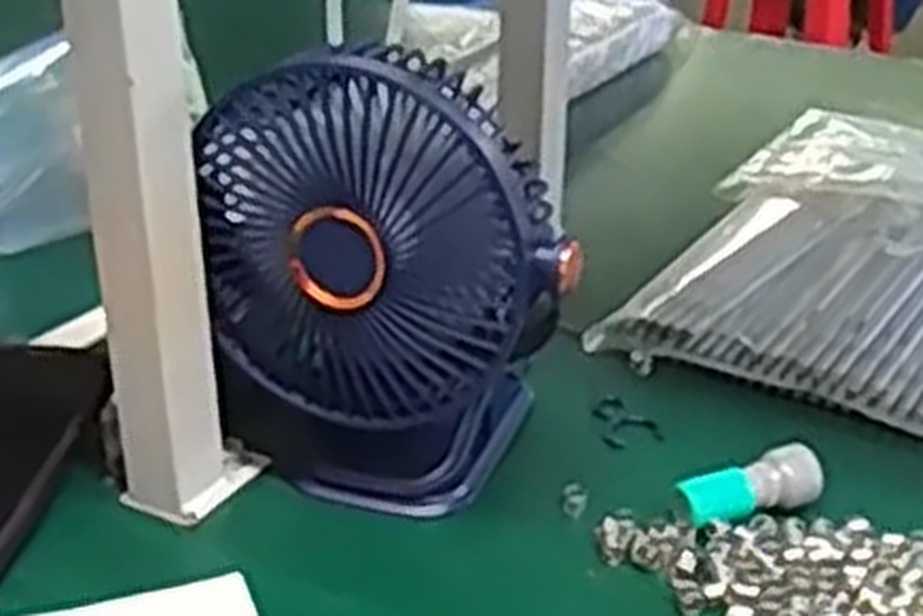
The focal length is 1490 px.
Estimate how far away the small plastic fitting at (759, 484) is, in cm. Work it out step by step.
Endpoints: (686, 514), (822, 465)
Actual size: about 5.9 cm
Size in pixels = sqrt((822 - 686)^2 + (514 - 465)^2) = 145 px
Distance from the camera = focal length * actual size / size in pixels = 1490 * 5.9 / 145 = 60.6 cm
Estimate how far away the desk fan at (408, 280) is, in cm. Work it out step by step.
Endpoints: (385, 43), (388, 513)
Actual size: about 18.9 cm
Size in pixels = sqrt((388 - 385)^2 + (513 - 43)^2) = 470 px
Distance from the camera = focal length * actual size / size in pixels = 1490 * 18.9 / 470 = 59.9 cm
